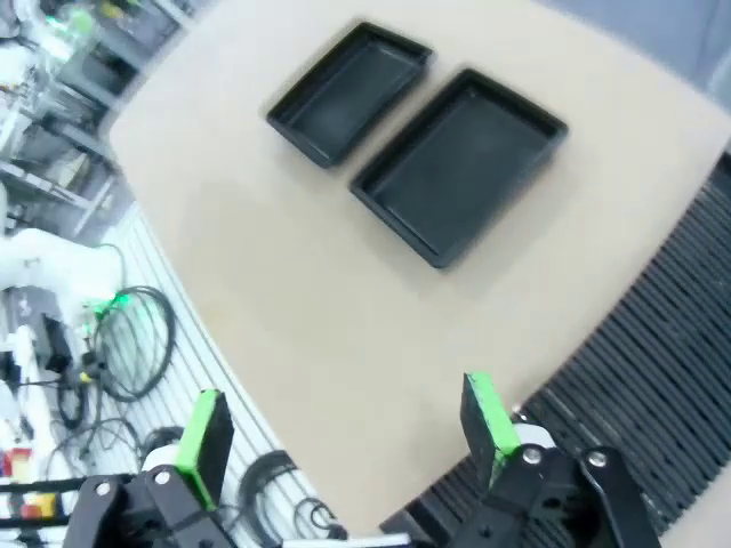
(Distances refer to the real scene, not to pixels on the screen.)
Measured point to point, the point at x=104, y=57 and the point at x=89, y=107 are 33.8 cm apart.
Relative to the camera, the point at x=89, y=107 sits at a depth of 204.9 cm.
The vector from the point at x=580, y=232 to the point at x=268, y=296 has a length of 33.4 cm.
